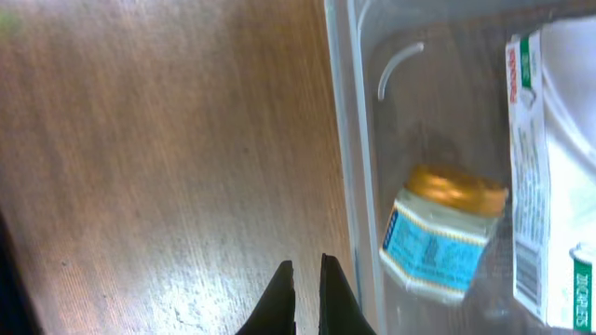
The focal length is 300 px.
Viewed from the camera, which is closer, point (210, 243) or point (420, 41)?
point (420, 41)

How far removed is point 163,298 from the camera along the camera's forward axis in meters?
0.202

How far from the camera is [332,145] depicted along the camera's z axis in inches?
6.50

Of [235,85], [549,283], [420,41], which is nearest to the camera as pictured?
[549,283]

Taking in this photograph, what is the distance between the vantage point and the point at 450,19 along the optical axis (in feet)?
0.477

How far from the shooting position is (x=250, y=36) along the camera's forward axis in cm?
16.5

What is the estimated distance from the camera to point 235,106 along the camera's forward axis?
0.566ft

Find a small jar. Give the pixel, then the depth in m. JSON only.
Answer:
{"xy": [438, 234], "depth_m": 0.123}

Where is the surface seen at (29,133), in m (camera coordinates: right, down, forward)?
(-0.180, -0.022, 0.202)

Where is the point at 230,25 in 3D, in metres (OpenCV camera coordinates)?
(-0.036, -0.078, 0.166)

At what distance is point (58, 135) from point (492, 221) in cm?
25.4

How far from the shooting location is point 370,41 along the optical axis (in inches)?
6.05

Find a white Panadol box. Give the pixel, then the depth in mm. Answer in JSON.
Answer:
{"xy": [559, 187], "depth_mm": 116}

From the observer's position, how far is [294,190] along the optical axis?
0.173 metres

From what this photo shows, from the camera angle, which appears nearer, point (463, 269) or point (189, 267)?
point (463, 269)

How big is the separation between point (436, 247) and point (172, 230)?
153mm

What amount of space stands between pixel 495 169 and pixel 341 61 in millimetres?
96

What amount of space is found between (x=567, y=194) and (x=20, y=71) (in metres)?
0.304

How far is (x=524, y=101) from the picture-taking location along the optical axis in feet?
0.393
